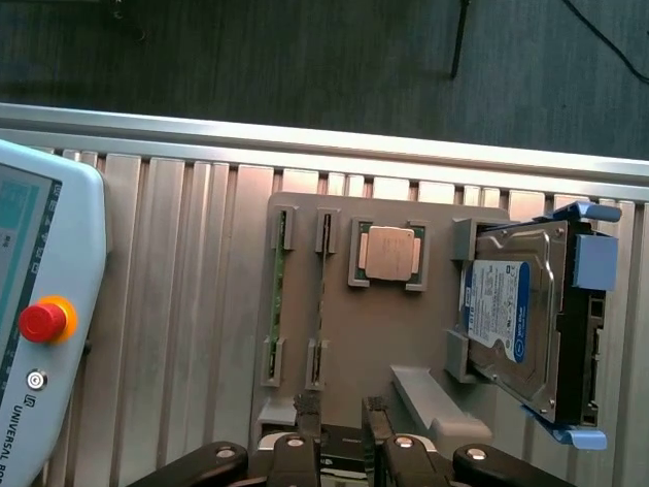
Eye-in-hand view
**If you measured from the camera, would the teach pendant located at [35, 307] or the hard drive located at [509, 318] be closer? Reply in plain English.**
Of the teach pendant located at [35, 307] and the hard drive located at [509, 318], the camera is closer to the hard drive.

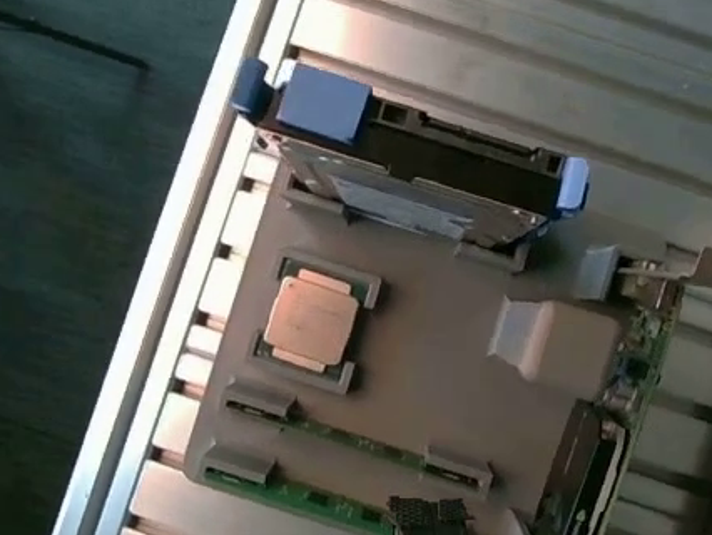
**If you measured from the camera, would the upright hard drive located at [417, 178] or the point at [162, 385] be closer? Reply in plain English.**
Of the upright hard drive located at [417, 178] and the point at [162, 385], the camera is closer to the upright hard drive located at [417, 178].

